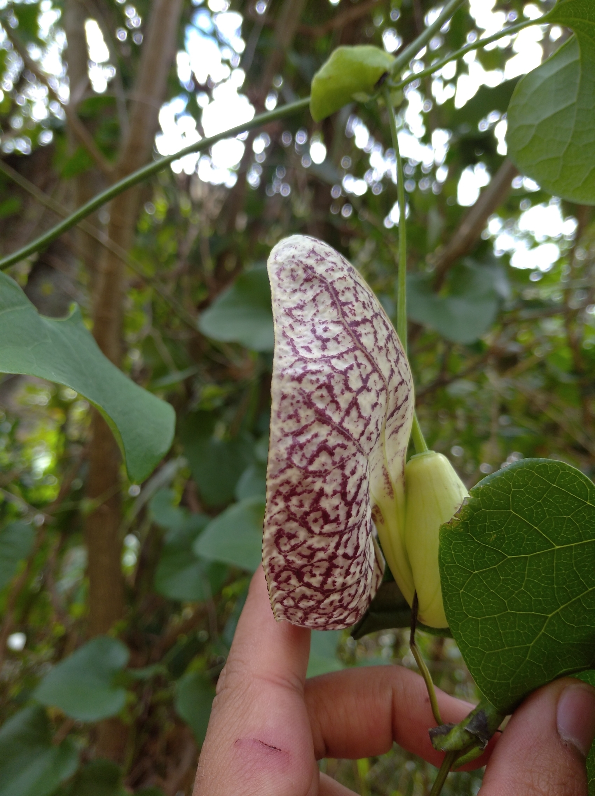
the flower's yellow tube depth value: 5.4 inches.
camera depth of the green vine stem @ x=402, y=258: 5.7 inches.
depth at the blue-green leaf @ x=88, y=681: 12.6 inches.
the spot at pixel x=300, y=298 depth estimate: 4.9 inches.
